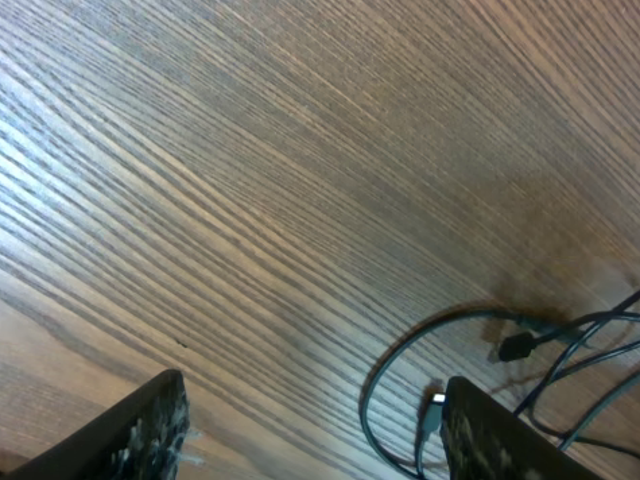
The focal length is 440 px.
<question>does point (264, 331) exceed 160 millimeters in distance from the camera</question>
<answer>yes</answer>
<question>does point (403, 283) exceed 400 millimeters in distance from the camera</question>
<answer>no</answer>
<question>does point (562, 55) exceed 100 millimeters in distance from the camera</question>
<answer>yes</answer>
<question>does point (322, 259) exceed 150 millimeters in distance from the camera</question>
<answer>yes</answer>
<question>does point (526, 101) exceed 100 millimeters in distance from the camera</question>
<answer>yes</answer>
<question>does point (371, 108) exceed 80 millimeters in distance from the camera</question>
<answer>yes</answer>
